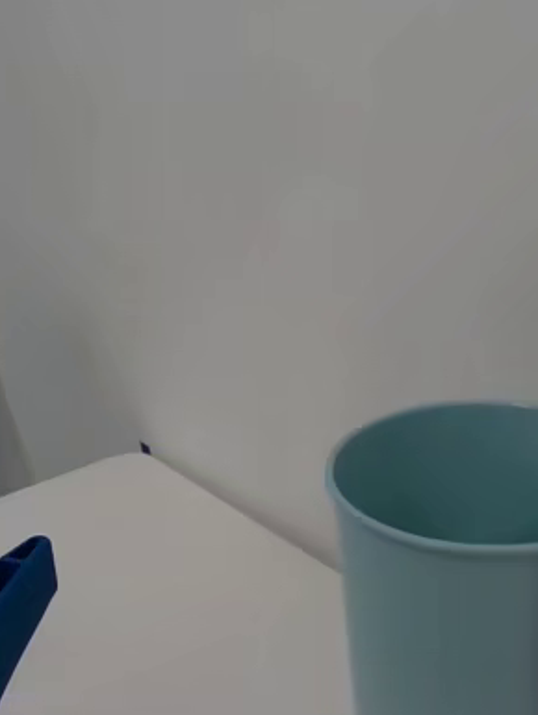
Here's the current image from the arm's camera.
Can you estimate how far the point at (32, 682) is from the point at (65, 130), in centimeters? 66.0 cm
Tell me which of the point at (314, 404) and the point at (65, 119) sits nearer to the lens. The point at (314, 404)
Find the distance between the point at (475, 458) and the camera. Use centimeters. 45.4 cm
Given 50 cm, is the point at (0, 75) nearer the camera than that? No
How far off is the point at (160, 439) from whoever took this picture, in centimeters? 95.0 cm
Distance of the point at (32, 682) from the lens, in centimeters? 57.7 cm
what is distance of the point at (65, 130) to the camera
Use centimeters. 94.6 cm
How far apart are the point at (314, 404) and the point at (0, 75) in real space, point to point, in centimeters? 76.0 cm
